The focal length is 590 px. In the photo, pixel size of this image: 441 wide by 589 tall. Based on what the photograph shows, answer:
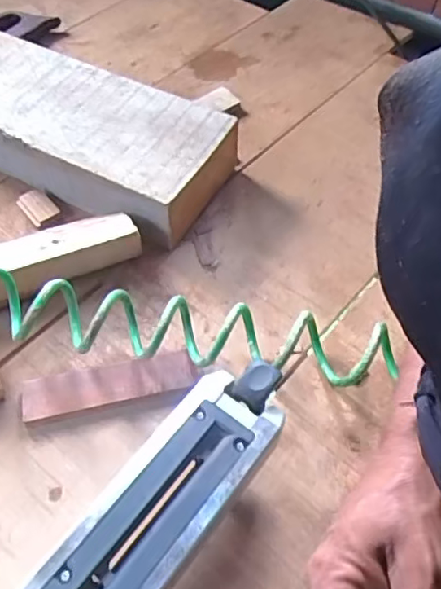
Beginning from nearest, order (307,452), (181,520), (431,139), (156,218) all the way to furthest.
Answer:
(431,139) → (181,520) → (307,452) → (156,218)

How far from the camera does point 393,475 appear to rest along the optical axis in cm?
31.6

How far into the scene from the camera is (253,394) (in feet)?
1.420

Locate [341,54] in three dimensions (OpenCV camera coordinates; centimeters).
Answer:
(17.1, -34.0, 82.9)

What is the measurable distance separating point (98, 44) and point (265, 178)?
36.5 cm

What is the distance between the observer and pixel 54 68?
67.4 cm

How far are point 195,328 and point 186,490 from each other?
0.626ft

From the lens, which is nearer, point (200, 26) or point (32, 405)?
point (32, 405)

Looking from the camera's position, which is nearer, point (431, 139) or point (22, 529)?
point (431, 139)

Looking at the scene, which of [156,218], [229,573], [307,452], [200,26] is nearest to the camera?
[229,573]

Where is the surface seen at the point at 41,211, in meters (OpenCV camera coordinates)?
(-0.192, -0.089, 0.619)

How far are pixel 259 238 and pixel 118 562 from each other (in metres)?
0.349

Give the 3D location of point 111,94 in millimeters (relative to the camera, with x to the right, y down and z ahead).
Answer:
(-123, -225, 646)

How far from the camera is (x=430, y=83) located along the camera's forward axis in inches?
6.09

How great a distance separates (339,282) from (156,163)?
0.218 meters

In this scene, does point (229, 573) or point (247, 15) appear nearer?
point (229, 573)

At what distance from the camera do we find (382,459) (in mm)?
329

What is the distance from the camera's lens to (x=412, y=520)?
295mm

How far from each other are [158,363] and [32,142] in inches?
10.80

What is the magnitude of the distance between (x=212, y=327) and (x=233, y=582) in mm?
214

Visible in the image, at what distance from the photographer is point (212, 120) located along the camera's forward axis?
2.031ft

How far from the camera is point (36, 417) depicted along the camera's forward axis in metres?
0.487

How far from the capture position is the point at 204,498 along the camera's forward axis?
1.301 feet
